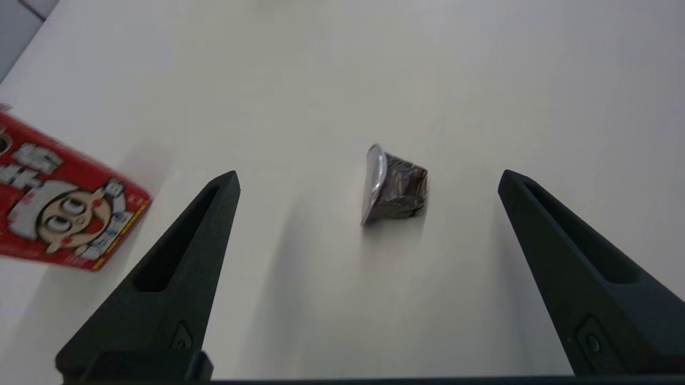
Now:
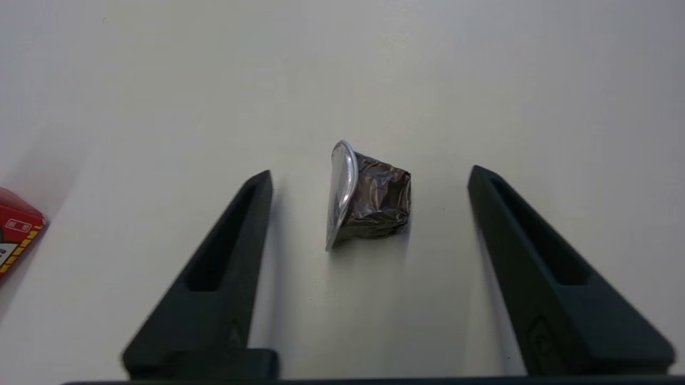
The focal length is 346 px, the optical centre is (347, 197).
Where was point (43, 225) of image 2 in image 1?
[149, 201]
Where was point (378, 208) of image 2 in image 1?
[401, 195]
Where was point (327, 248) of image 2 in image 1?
[362, 223]
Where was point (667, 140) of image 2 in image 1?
[641, 150]
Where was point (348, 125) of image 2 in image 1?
[381, 131]
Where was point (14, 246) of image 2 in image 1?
[131, 214]
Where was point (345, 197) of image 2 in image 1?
[377, 185]
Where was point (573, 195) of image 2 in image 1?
[559, 192]
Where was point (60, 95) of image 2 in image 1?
[159, 103]
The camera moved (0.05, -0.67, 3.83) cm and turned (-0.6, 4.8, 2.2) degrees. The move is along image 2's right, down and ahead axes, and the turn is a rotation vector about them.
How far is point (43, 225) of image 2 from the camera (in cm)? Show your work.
Match in image 1: (149, 201)
Lens distortion: small
Without the rotation = (149, 201) rotated by (0.6, -4.8, -2.2) degrees = (109, 206)
Disparity in x = 109 - 43 = 66 px
Pixels from centre = 109 - 347 = -238 px
Depth = (focal length * move right - pixels from centre * move ahead) / disparity = (346 * 0.05 - (-238) * 3.83) / 66 = (17.3 - (-911.54)) / 66 = 928.84 / 66 = 14.1 cm
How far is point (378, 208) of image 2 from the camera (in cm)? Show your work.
Match in image 1: (401, 195)
Lens distortion: small
Without the rotation = (401, 195) rotated by (0.6, -4.8, -2.2) degrees = (371, 190)
Disparity in y = 190 - 208 = -18 px
Pixels from centre = 190 - 197 = -7 px
Depth = (focal length * move down - pixels from centre * move ahead) / disparity = (346 * (-0.67) - (-7) * 3.83) / (-18) = (-231.82 - (-26.81)) / (-18) = -205.01 / (-18) = 11.4 cm
